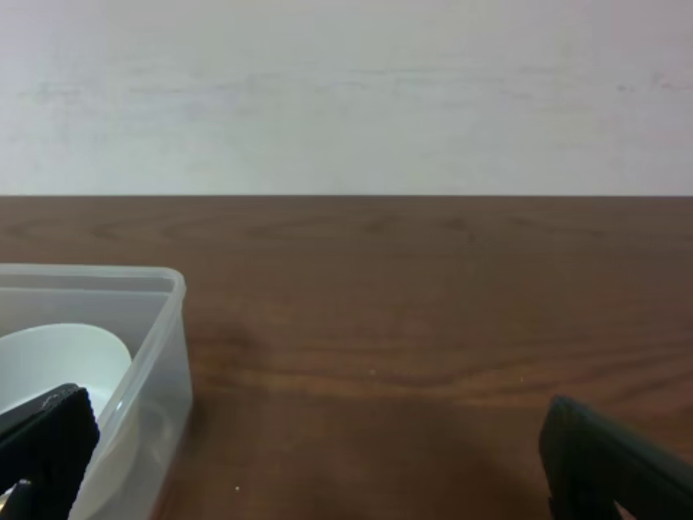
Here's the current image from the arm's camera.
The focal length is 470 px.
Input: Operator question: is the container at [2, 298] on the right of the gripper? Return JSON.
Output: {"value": false}
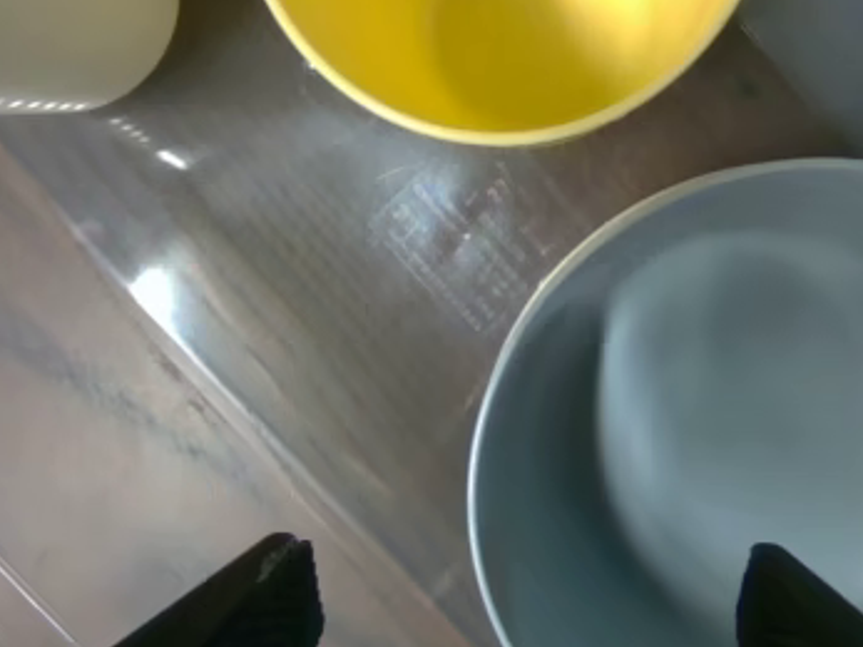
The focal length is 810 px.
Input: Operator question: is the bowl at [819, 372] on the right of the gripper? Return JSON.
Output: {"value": true}
